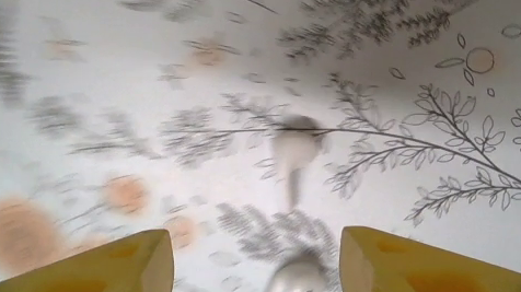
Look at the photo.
To line the hand up with the white earbud at (300, 279), how far left or right, and how far up or down? No need to be exact. Write numbers in words.

Right: two centimetres / down: seven centimetres.

how far ahead along the gripper direction is the white earbud at (300, 279)
No need to be exact. Write numbers in words.

Five centimetres.

